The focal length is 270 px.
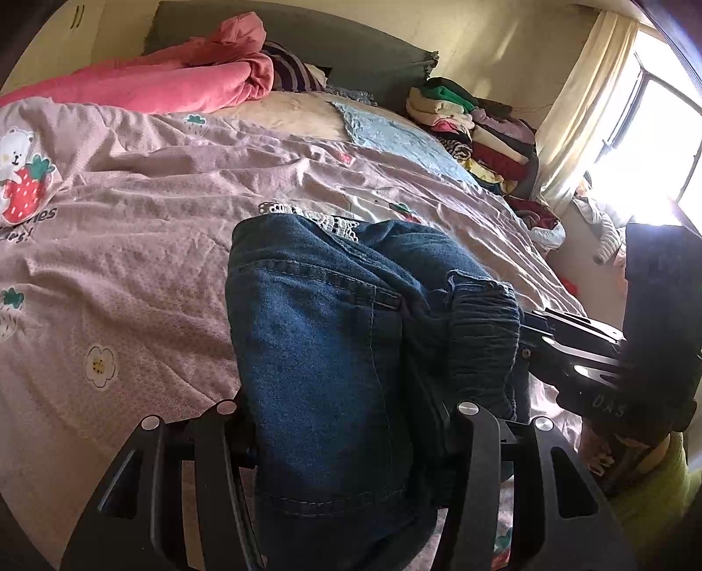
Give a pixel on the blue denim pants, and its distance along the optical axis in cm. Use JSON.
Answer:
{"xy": [325, 351], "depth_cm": 9.9}

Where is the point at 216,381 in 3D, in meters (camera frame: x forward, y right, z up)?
(0.156, -0.087, -0.061)

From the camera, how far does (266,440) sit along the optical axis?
0.228 ft

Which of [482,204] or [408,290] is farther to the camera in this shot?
[482,204]

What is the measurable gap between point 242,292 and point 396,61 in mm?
2129

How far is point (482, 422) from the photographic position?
0.219ft

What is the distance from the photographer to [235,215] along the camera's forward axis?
0.257m

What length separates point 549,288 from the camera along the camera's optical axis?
0.433m

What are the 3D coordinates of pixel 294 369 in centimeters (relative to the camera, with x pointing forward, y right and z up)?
(8.9, -1.9, -2.8)

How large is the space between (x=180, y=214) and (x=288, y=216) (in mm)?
174

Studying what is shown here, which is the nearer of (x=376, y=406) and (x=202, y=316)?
(x=376, y=406)

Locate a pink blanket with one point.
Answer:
(176, 83)

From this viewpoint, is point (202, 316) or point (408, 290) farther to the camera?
point (202, 316)

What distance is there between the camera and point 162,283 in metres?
0.180

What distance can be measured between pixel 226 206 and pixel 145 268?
0.113m

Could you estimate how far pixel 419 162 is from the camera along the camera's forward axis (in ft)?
2.498

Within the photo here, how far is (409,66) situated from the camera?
4.736 feet

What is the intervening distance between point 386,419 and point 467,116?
190.4 centimetres

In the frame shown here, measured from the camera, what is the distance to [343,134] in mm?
682
